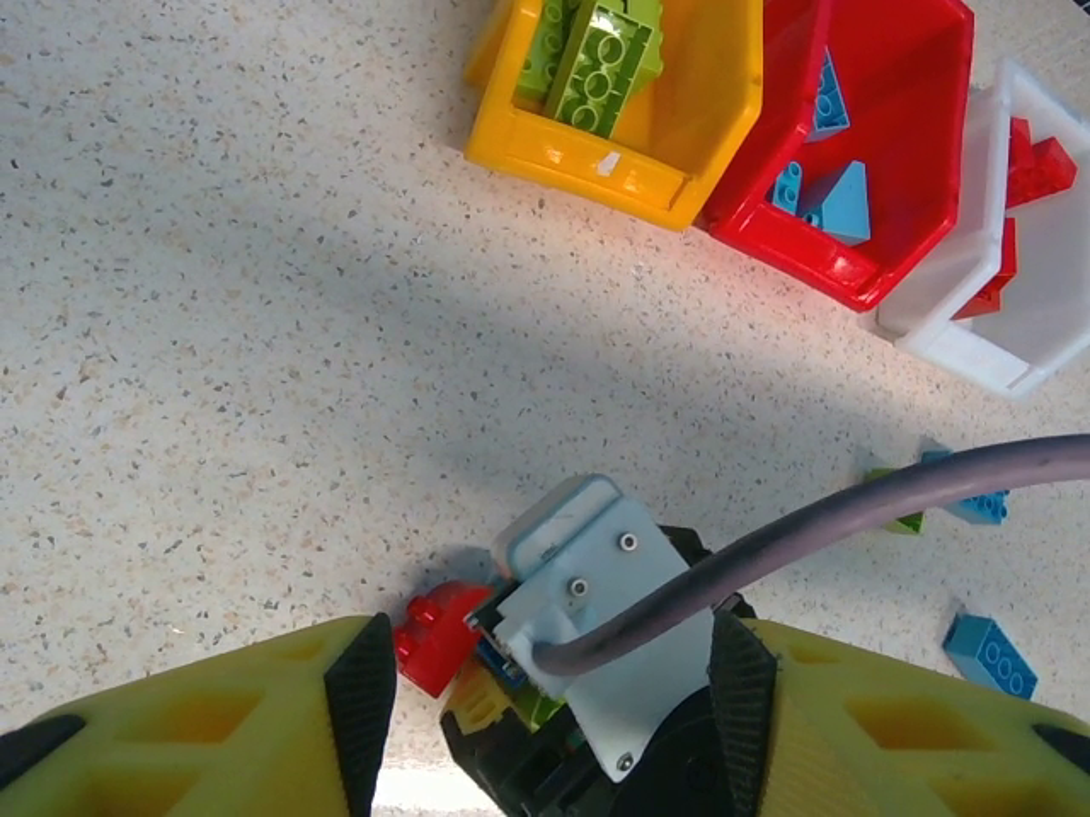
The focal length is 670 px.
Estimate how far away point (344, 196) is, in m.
0.29
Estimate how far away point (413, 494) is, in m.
0.29
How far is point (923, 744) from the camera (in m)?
0.07
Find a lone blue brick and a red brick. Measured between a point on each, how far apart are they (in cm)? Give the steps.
Lone blue brick: at (988, 654), depth ≈ 42.4 cm
Red brick: at (440, 635), depth ≈ 25.9 cm
Offset in the image plane ≈ 33.6 cm
Depth offset = 42.4 - 25.9 = 16.5 cm
Straight-line distance = √(offset in the image plane² + depth offset²) = √(33.6² + 16.5²) = 37.4 cm
